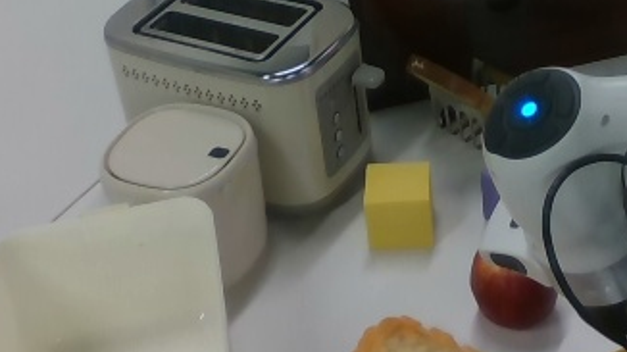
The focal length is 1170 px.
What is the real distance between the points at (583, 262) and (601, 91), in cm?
12.9
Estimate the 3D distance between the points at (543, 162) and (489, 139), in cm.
4.5
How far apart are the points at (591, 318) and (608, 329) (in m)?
0.017
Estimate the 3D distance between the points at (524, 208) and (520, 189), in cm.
2.0
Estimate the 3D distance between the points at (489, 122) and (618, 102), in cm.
8.3
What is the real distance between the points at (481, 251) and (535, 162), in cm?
17.5
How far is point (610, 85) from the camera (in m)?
0.737
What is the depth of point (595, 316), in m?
0.853
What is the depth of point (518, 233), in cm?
85.0
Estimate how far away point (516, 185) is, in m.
0.734
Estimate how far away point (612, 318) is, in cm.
84.9
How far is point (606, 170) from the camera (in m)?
0.737
